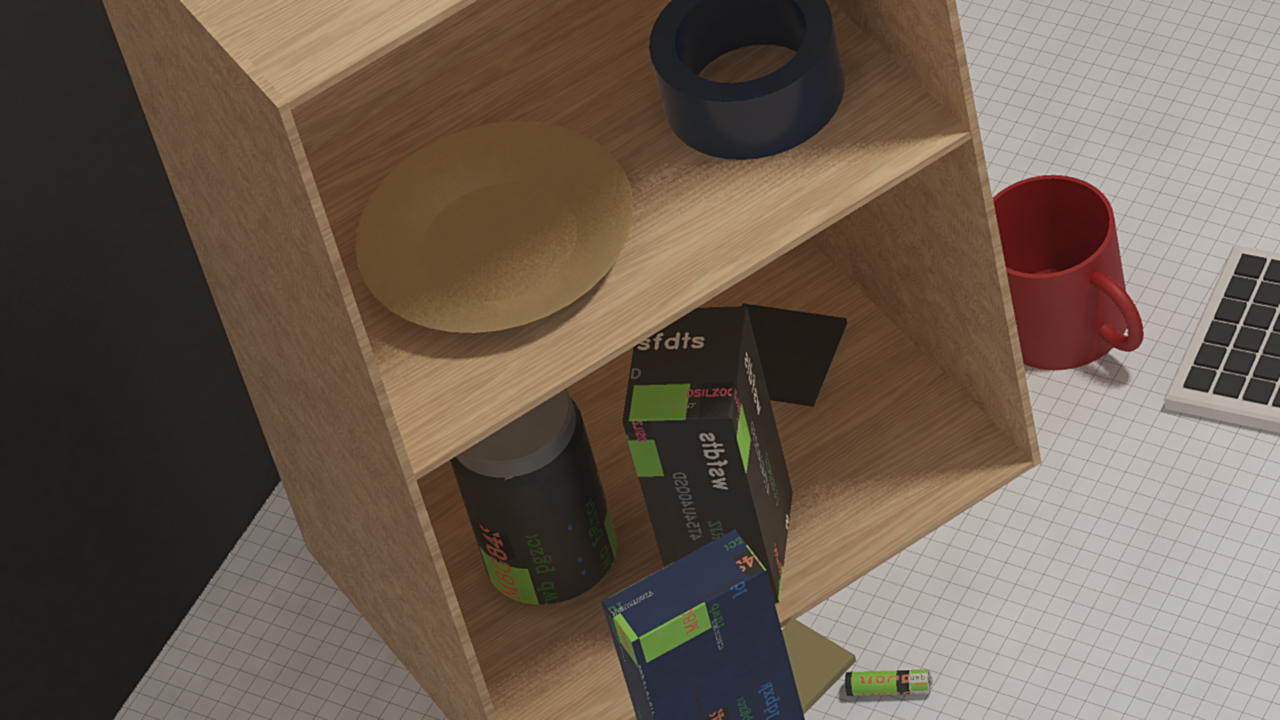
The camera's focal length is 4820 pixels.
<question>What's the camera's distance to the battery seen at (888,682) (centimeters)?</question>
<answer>Roughly 284 cm.</answer>
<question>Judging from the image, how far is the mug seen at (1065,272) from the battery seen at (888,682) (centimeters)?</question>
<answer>Roughly 28 cm.</answer>
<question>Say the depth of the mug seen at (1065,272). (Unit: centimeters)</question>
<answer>Roughly 293 cm.</answer>
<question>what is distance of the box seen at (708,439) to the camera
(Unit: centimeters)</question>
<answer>Roughly 279 cm.</answer>
